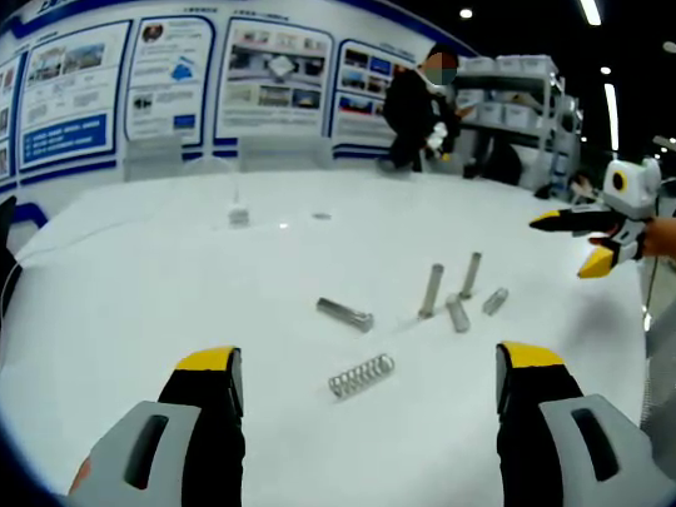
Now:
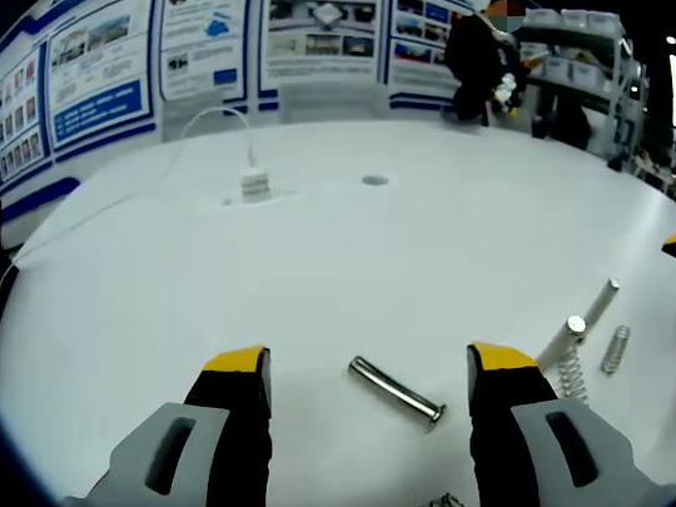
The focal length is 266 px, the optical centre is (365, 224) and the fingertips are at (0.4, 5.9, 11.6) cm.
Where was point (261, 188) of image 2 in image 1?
[242, 219]
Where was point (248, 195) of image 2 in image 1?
[231, 225]
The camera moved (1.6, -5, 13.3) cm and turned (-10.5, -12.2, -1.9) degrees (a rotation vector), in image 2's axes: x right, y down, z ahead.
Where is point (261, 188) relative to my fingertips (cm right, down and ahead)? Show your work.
In image 1: (242, 219)
Lens distortion: too large to triangulate
Depth ≈ 30.1 cm
Right of the camera ≈ -12.5 cm
Down from the camera ≈ -4.3 cm
Offset = (right, down, depth) - fingertips = (-12.5, -4.3, 30.1) - (0.4, 5.9, 11.6) = (-12.9, -10.2, 18.5) cm
Between the fingers? no
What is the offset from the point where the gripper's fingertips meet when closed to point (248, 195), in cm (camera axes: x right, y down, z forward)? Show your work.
In image 1: (231, 225)
Lens distortion: too large to triangulate
Depth ≈ 29.8 cm
Right of the camera ≈ -14.1 cm
Down from the camera ≈ -3.4 cm
Offset = (right, down, depth) - fingertips = (-14.1, -3.4, 29.8) - (0.4, 5.9, 11.6) = (-14.5, -9.3, 18.2) cm
Between the fingers? no
